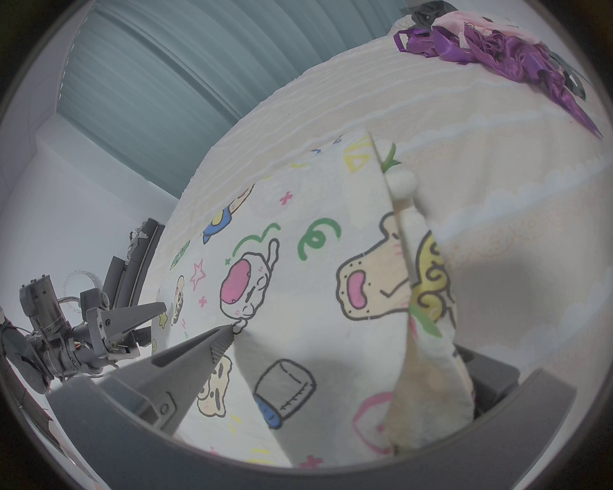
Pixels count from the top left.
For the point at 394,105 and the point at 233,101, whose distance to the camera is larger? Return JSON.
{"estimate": "point at 233,101"}
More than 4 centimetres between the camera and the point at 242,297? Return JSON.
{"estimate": true}
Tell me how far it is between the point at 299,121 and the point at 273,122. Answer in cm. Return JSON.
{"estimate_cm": 14.7}
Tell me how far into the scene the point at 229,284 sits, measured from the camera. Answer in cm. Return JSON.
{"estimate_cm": 9.0}
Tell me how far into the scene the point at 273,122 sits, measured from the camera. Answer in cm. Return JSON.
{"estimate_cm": 34.7}
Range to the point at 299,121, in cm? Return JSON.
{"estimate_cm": 25.0}
